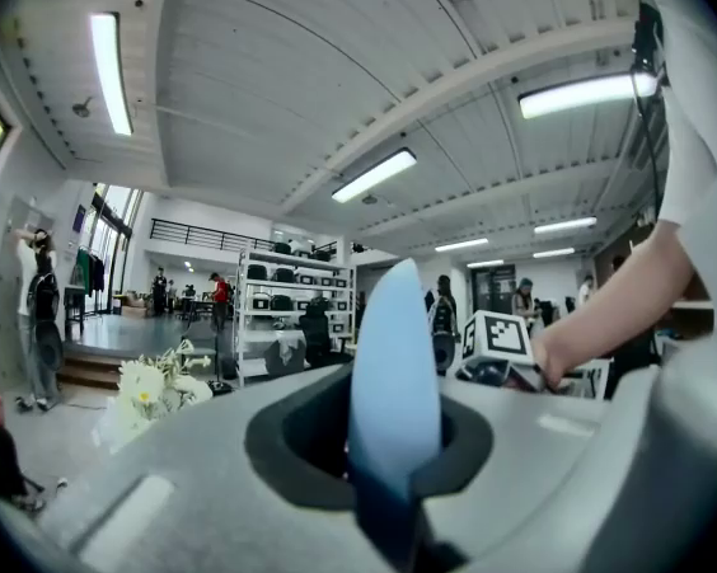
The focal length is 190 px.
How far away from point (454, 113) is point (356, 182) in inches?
50.29

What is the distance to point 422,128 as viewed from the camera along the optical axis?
1.579m

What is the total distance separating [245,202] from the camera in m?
2.884

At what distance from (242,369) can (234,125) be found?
289.0cm

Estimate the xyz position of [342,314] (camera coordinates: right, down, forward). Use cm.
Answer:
(-30.5, 54.5, 369.2)

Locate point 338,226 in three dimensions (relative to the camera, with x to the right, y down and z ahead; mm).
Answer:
(-450, -1367, 4224)

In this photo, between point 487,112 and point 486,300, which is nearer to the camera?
point 487,112

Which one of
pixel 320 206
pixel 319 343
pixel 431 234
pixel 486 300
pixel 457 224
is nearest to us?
pixel 319 343

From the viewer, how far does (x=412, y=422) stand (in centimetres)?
7.1

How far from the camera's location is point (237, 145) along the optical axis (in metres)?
1.680

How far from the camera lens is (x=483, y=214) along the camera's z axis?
334.8 centimetres

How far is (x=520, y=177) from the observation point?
6.860ft

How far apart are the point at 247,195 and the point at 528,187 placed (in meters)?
4.665

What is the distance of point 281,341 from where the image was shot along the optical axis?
1.781 metres

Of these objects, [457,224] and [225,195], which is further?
[457,224]

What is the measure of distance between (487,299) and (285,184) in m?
5.949

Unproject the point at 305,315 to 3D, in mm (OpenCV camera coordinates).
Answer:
(-732, 413, 2614)

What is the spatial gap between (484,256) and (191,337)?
6.595 m

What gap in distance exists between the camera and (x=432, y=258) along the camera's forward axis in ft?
17.961

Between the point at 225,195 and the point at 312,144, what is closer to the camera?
the point at 312,144

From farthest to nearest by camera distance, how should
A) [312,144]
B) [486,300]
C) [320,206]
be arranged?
[486,300], [320,206], [312,144]

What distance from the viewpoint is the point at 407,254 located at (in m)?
5.293

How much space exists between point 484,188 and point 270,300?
150.88 inches
